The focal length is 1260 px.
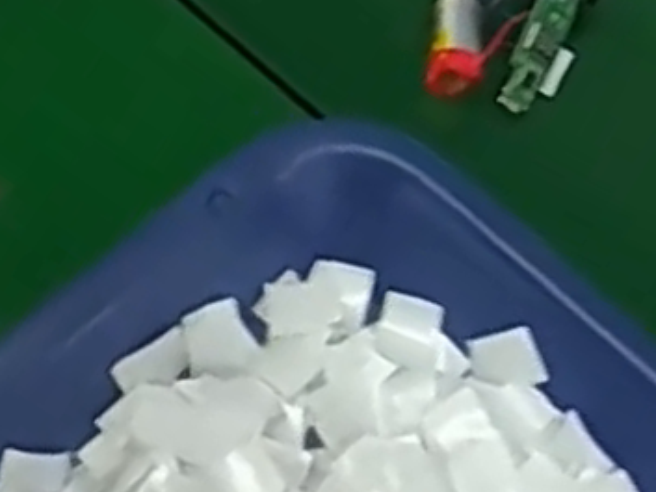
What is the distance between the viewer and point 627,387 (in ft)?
1.021

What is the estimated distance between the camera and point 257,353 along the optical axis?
327 mm

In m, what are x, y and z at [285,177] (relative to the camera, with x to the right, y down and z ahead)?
(-0.011, -0.018, 0.326)

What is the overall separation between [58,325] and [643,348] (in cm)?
15.0

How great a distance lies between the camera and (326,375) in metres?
0.325

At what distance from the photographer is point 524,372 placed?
322 millimetres

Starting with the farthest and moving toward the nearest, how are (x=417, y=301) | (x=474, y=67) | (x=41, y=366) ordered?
(x=474, y=67), (x=417, y=301), (x=41, y=366)

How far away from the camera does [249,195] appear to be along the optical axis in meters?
0.323

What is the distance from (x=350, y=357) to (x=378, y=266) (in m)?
0.028

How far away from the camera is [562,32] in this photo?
1.267 feet

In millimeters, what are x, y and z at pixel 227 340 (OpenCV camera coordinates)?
(-26, 25, 326)

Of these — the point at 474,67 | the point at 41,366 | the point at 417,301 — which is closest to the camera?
the point at 41,366

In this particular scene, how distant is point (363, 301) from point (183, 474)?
0.070m

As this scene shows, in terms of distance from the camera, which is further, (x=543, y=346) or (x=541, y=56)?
(x=541, y=56)

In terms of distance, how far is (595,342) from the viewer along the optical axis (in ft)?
1.027

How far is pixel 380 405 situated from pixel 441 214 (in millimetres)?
51

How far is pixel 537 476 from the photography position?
30.2cm

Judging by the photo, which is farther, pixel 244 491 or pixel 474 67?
pixel 474 67

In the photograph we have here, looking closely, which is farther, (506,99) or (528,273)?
(506,99)

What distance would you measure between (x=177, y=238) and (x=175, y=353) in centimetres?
2.9

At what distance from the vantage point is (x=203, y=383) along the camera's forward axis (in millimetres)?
320

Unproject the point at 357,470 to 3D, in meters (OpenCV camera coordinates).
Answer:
(0.007, 0.055, 0.306)
